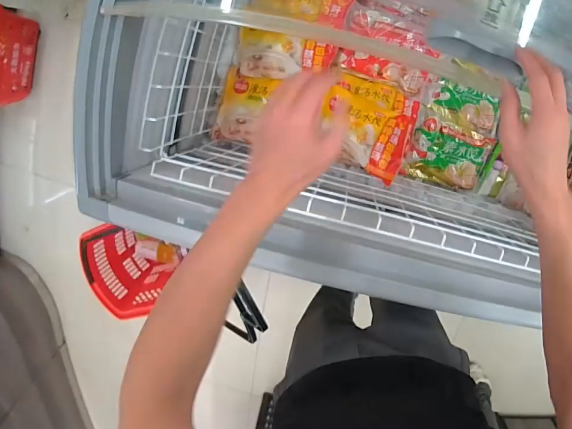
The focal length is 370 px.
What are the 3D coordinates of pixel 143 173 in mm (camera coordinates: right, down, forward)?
(-255, -72, 615)

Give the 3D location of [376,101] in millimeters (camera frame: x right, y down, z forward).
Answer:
(206, -272, 837)

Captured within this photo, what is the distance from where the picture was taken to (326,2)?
745 millimetres

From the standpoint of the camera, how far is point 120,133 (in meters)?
0.549

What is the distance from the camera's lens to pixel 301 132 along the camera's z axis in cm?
32.3

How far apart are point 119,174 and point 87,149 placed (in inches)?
2.96

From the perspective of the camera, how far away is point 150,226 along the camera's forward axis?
55.4 centimetres

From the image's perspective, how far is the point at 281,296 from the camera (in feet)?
4.724

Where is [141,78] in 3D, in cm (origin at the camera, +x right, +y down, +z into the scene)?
(-24.7, -21.8, 54.7)

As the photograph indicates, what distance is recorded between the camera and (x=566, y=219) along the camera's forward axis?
272 millimetres

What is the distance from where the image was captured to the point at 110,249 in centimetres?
125.5

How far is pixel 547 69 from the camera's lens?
26.3cm

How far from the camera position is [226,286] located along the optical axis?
0.333 meters
